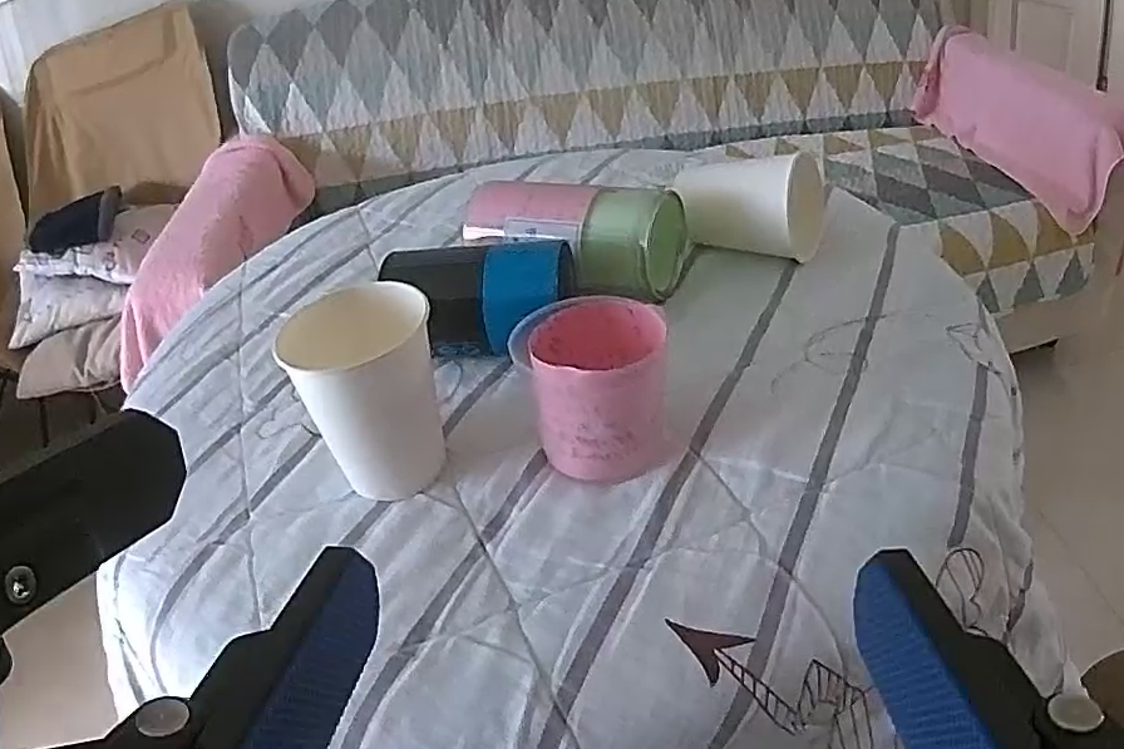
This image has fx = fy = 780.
[INFO] the white paper cup @ (350, 348) - width: 5.8 cm
[INFO] the white paper cup @ (350, 348) maximum length: 10.1 cm
[INFO] estimated depth of the white paper cup @ (350, 348): 32.9 cm
